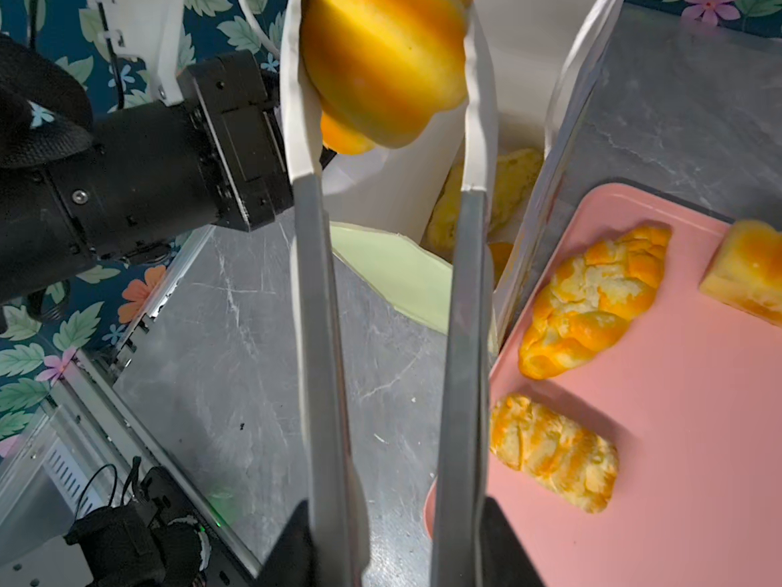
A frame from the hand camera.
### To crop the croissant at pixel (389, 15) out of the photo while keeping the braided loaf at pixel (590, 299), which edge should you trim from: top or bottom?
top

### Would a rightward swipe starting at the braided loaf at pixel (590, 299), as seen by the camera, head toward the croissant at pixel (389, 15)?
no

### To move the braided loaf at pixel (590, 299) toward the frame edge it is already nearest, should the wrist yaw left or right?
left

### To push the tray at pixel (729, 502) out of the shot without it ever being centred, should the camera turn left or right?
left

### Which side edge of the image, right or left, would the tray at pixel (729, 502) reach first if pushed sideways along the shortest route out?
right

